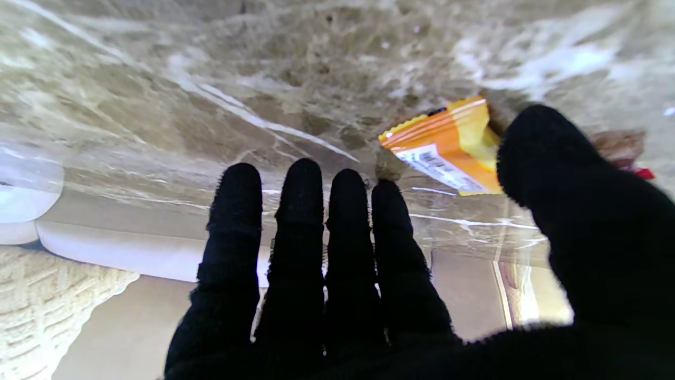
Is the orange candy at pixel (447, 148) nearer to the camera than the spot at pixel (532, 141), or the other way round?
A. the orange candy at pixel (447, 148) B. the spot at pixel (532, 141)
B. the spot at pixel (532, 141)
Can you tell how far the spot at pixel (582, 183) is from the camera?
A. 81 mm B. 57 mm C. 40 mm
B. 57 mm
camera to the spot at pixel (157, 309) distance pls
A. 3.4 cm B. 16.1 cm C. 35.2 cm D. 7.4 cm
C. 35.2 cm
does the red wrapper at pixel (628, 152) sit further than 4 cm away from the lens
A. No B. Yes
B. Yes
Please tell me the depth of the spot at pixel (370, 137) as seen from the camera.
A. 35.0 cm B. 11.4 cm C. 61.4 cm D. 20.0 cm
B. 11.4 cm
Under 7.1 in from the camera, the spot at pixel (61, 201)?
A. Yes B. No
B. No
